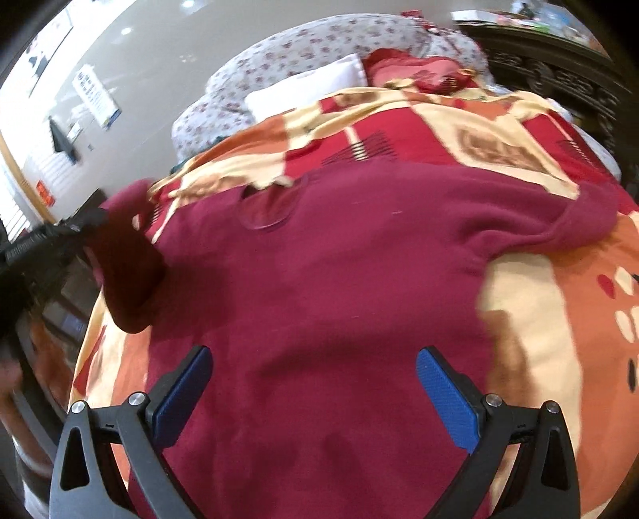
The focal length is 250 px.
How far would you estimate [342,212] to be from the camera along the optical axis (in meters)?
0.231

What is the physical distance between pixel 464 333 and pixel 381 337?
0.058 metres

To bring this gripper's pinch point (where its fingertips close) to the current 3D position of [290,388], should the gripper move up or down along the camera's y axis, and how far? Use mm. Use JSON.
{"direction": "down", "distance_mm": 50}

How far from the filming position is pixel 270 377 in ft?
0.603

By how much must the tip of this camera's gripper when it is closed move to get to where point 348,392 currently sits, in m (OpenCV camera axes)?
(0.022, 0.045, 0.028)

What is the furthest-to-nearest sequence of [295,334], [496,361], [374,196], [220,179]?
[220,179]
[374,196]
[295,334]
[496,361]

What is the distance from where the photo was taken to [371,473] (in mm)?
119

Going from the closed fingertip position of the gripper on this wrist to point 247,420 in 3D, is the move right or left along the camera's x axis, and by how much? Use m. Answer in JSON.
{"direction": "left", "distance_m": 0.056}

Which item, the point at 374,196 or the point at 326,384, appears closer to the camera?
the point at 326,384

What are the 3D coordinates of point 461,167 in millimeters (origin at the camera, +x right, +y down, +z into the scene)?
(148, -109, 199)

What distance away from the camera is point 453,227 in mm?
170

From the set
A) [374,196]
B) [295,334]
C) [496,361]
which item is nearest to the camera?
[496,361]

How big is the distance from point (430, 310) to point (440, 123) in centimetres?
33.8

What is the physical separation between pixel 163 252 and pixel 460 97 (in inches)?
32.56

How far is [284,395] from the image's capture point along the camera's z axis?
0.567 feet

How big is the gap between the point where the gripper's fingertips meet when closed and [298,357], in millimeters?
61

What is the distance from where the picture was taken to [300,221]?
25.2 cm

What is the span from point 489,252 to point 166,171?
1595 mm

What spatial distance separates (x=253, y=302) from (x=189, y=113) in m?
0.989

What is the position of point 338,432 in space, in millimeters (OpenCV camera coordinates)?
(16, 108, 144)

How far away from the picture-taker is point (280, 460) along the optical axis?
0.144 m

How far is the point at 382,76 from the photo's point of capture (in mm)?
594

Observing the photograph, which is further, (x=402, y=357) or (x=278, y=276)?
(x=278, y=276)

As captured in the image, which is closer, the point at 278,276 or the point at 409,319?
the point at 409,319

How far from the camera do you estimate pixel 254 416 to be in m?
0.170

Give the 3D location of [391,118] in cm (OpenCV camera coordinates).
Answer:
(12.9, -26.5, 33.7)

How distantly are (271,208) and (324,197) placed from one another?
0.222ft
